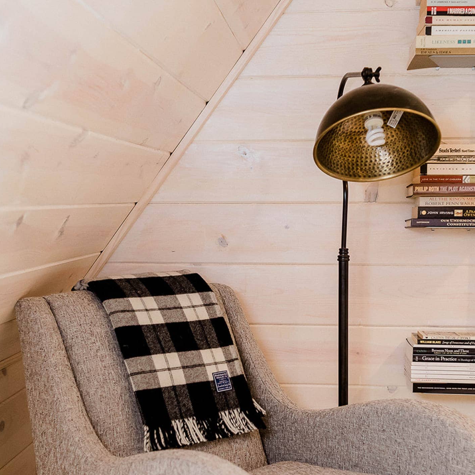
Q1. Does the brass floor lamp at (x=367, y=158) fall at a range of less than 100 centimetres from the camera?
A1. Nope

Q2. what depth is the spot at pixel (x=351, y=439) at
Roughly is fine. Write numbers in words.
A2. Two hundred thirty-five centimetres

Q3. Where along the depth axis is the plaid wool throw blanket at (x=178, y=358), counting from the camera? Roughly is fine. Write numbers in words.
A3. Two hundred forty-five centimetres

Q4. Which of these two is further from the camera: the spot at pixel (x=137, y=471), the spot at pixel (x=382, y=441)?
A4. The spot at pixel (x=382, y=441)

Q5. How far does the spot at pixel (x=366, y=444) lie from the point of view of this shot? Roughly is fine. Write numbers in words.
A5. Two hundred thirty-two centimetres

Q6. What distance is there between the spot at pixel (x=351, y=439) and the plaid wool throw blanket at (x=178, y=358)? Roughly is fine. Write numbers in words.
A6. Forty-nine centimetres

